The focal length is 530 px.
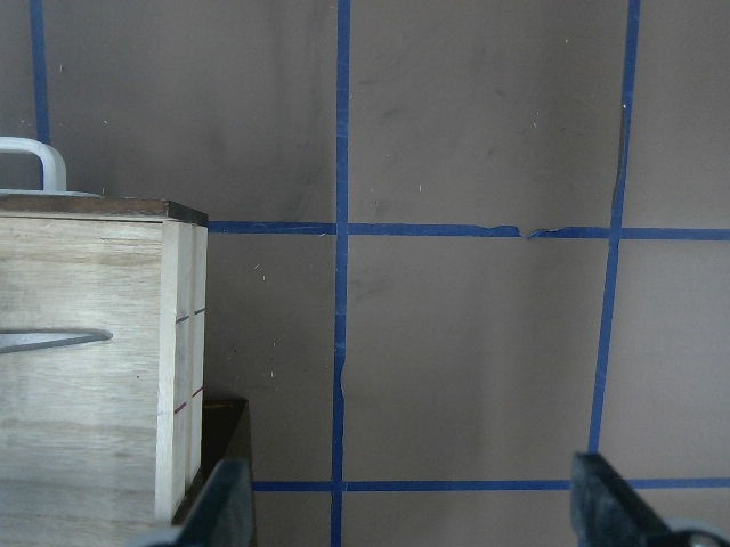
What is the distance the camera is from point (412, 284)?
461 millimetres

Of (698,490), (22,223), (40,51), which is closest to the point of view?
(22,223)

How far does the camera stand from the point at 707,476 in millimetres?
505

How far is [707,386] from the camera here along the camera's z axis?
489 mm

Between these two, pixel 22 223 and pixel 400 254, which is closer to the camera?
pixel 22 223

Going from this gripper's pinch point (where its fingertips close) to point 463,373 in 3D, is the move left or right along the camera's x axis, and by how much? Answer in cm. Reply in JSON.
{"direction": "right", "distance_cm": 7.5}

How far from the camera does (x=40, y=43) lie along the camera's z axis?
417 millimetres

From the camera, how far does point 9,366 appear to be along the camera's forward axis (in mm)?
340

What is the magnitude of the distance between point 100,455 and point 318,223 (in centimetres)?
23.4

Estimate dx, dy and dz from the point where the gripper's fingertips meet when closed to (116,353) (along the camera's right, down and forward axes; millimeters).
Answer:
(-173, -7, 181)

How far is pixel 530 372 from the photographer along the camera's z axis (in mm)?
479

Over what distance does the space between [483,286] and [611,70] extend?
0.682ft

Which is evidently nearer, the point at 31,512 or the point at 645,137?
the point at 31,512

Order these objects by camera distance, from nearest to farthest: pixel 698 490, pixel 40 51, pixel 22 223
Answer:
pixel 22 223 < pixel 40 51 < pixel 698 490

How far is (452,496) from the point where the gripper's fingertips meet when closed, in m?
0.375

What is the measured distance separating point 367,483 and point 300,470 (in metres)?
0.064

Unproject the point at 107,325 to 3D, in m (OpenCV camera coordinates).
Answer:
(-0.166, 0.032, 0.340)

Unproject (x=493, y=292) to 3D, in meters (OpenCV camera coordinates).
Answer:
(0.111, 0.015, 0.465)

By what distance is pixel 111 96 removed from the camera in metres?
0.425

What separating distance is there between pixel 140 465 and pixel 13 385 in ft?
0.317

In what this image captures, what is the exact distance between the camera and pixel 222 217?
446 mm

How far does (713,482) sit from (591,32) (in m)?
0.433

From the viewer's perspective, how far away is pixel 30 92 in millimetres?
423

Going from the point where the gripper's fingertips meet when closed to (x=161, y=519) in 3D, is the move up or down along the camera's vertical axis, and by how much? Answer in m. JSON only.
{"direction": "down", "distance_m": 0.082}

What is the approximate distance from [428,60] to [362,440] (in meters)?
0.334

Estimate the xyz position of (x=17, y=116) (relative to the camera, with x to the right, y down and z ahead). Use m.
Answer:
(-0.282, -0.128, 0.425)

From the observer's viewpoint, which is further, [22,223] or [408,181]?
[408,181]
